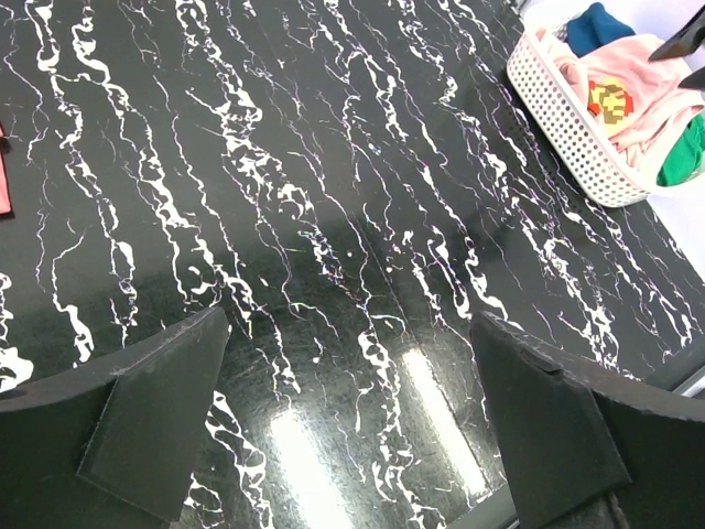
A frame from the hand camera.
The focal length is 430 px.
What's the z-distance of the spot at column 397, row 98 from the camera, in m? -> 0.609
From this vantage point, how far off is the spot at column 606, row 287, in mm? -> 598
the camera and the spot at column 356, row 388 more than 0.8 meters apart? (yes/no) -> no
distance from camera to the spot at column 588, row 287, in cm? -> 58.6
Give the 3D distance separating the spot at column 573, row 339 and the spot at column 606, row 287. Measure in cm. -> 11.4
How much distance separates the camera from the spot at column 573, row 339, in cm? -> 54.2
